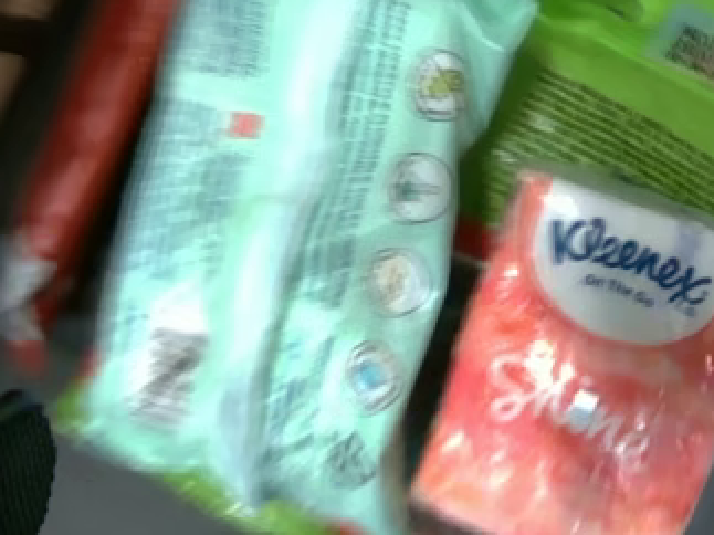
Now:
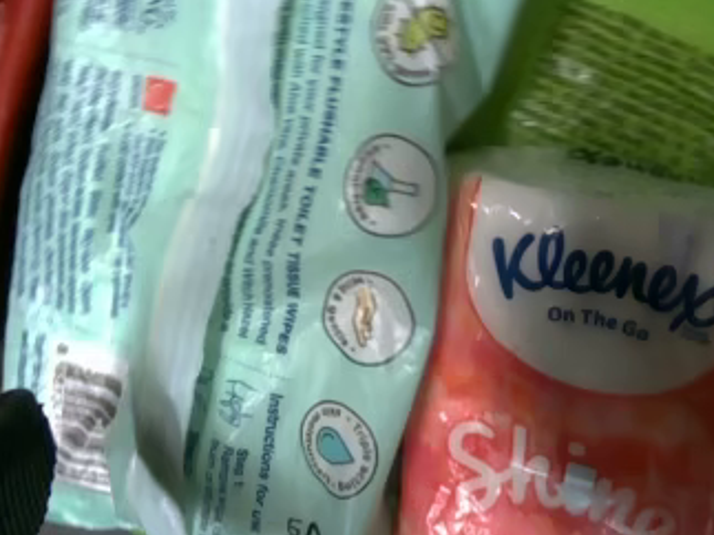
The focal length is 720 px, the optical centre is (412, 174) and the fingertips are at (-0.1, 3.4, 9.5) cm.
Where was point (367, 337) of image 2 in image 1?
[398, 294]
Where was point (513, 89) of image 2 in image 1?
[497, 132]
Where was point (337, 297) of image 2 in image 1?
[378, 266]
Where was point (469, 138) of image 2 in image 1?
[469, 161]
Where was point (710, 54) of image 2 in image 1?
[644, 116]
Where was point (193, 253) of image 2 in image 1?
[270, 237]
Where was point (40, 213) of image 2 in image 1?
[144, 209]
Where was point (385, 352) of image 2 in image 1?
[411, 305]
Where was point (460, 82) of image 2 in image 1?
[469, 121]
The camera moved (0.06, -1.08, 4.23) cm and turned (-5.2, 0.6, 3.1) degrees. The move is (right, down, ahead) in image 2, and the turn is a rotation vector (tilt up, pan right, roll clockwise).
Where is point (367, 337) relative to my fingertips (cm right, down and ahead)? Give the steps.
In image 1: (398, 294)
Lens distortion: small
With the camera's turn undone = (398, 294) rotated by (5.2, -0.6, -3.1) degrees = (395, 228)
Parallax in y = 228 − 337 = -109 px
Pixels from centre = 228 − 174 = 54 px
Depth = (focal length × move down − pixels from centre × move ahead) ÷ parallax = (720 × (-1.08) − 54 × 4.23) ÷ (-109) = (-777.6 − 228.42) ÷ (-109) = -1006.02 ÷ (-109) = 9.2 cm
Right of the camera = (x − centre x) × depth ÷ focal length = (367 − 412) × 9.2 ÷ 720 = -0.6 cm
Down from the camera = (y − centre y) × depth ÷ focal length = (337 − 174) × 9.2 ÷ 720 = 2.1 cm
Offset = (right, down, depth) − fingertips = (-0.6, 2.1, 9.2) − (-0.1, 3.4, 9.5) = (-0.5, -1.3, -0.3) cm
Between the fingers? maybe
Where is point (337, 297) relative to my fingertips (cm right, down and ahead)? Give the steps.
In image 1: (378, 266)
Lens distortion: small
With the camera's turn undone = (378, 266) rotated by (5.2, -0.6, -3.1) degrees = (374, 202)
Parallax in y = 202 − 297 = -95 px
Pixels from centre = 202 − 174 = 28 px
Depth = (focal length × move down − pixels from centre × move ahead) ÷ parallax = (720 × (-1.08) − 28 × 4.23) ÷ (-95) = (-777.6 − 118.44) ÷ (-95) = -896.04 ÷ (-95) = 9.4 cm
Right of the camera = (x − centre x) × depth ÷ focal length = (337 − 412) × 9.4 ÷ 720 = -1.0 cm
Down from the camera = (y − centre y) × depth ÷ focal length = (297 − 174) × 9.4 ÷ 720 = 1.6 cm
Offset = (right, down, depth) − fingertips = (-1.0, 1.6, 9.4) − (-0.1, 3.4, 9.5) = (-0.9, -1.8, -0.1) cm
Between the fingers? maybe
